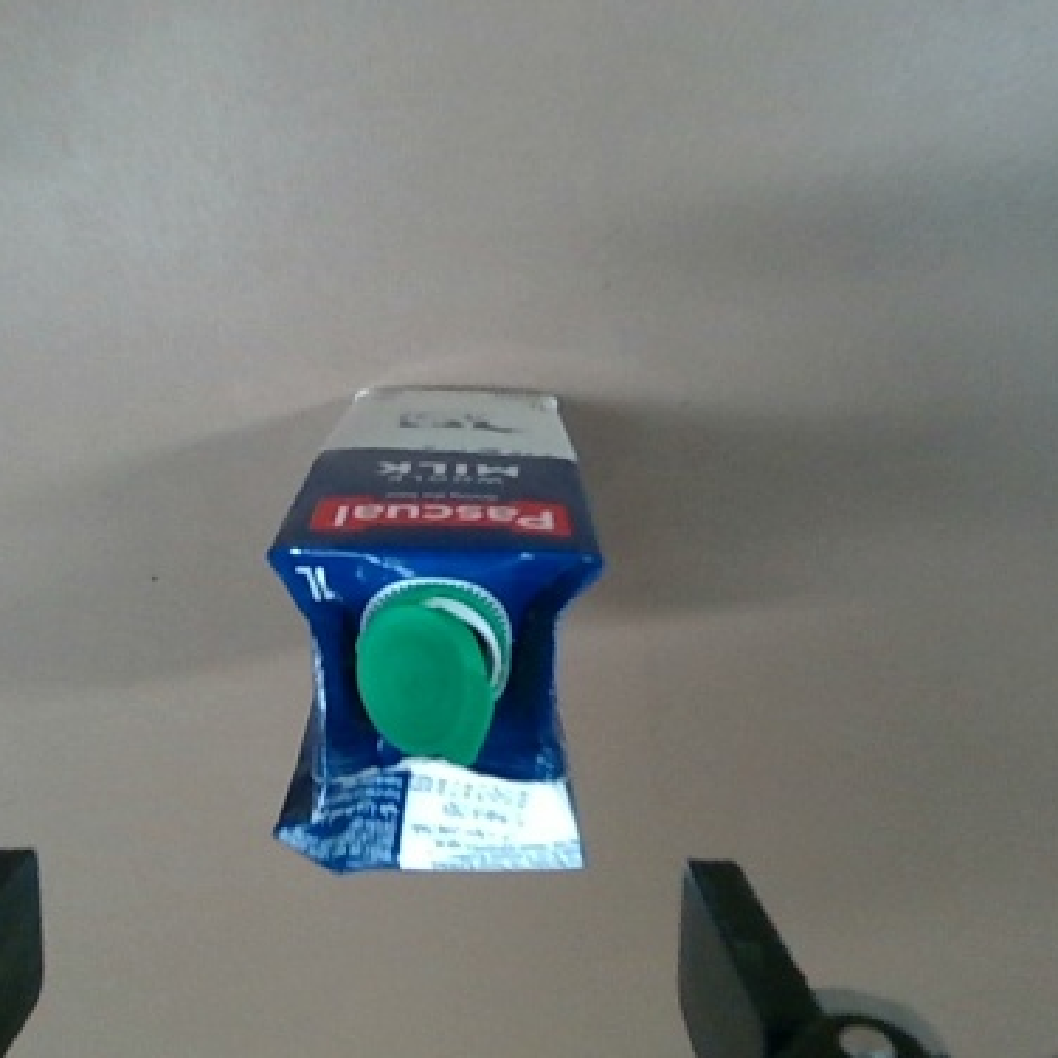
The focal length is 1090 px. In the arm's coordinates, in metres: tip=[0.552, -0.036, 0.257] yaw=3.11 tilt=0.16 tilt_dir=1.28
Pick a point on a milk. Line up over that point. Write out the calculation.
Milk: at (434, 679)
Where the gripper would land: (391, 743)
Gap right in the picture ≈ 0.009 m
Gap up in the picture ≈ 0.018 m
Picture right, in the arm's axes = (cos(yaw), sin(yaw)) = (cos(3.11), sin(3.11)) = (-1.000, 0.032)
Picture up, in the arm's axes = (-sin(yaw), cos(yaw)) = (-0.032, -1.000)
Move = gap right * picture right + gap up * picture up = 0.009 * (-1.000, 0.032) + 0.018 * (-0.032, -1.000) = (-0.010, -0.018) m
New position = tip + move = (0.552, -0.036) + (-0.010, -0.018) = (0.542, -0.054) m
Length of the move = sqrt((-0.010)^2 + (-0.018)^2) = 0.021 m
Lined up before moving (within 0.02 m)? 0.021 >= 0.02, so no
